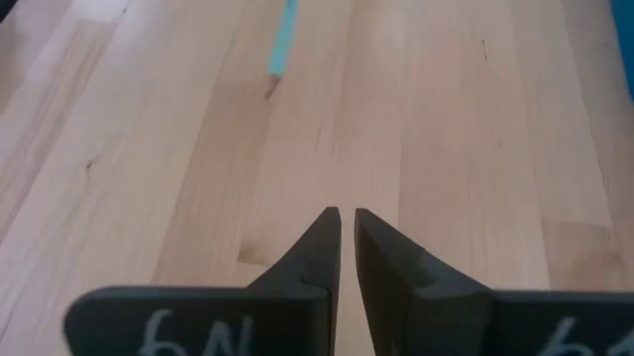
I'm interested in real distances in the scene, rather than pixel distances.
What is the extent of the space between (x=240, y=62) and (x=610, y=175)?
280 mm

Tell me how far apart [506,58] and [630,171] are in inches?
4.73

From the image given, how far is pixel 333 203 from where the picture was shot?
0.205 metres

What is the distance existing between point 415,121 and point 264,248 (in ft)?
0.457

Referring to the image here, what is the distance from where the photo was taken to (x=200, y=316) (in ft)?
0.115

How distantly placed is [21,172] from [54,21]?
13.7 centimetres

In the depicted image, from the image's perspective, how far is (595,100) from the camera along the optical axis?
0.816 ft

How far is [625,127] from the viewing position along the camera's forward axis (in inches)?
9.42

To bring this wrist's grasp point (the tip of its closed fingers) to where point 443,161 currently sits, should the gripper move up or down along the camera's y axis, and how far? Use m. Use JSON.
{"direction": "up", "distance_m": 0.028}

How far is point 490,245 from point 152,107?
24.6 centimetres

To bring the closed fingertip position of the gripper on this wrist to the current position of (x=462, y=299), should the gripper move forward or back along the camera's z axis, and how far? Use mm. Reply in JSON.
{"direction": "back", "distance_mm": 66}

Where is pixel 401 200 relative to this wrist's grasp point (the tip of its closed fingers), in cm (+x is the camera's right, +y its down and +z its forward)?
(4.5, -0.3, 9.9)

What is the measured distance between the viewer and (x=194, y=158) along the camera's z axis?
0.699 ft

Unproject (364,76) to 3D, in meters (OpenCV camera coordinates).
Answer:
(0.037, -0.077, 0.248)

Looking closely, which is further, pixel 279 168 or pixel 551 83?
pixel 551 83

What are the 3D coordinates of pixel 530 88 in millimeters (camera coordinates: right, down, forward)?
(169, -69, 251)

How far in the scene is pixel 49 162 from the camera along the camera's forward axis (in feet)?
0.680

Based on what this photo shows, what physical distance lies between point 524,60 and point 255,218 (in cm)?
25.1

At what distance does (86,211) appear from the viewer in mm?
195

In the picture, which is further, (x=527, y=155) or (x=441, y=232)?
(x=527, y=155)

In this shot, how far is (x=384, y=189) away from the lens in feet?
0.689

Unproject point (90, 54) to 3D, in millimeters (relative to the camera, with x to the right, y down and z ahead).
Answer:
(-175, -94, 246)

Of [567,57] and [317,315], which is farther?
[567,57]

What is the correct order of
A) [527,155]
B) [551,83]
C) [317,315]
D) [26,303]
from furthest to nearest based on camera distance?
[551,83] → [527,155] → [26,303] → [317,315]

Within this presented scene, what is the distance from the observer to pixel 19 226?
190mm

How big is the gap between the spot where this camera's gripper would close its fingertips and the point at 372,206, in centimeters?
9.9

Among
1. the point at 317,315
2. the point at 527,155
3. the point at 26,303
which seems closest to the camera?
the point at 317,315
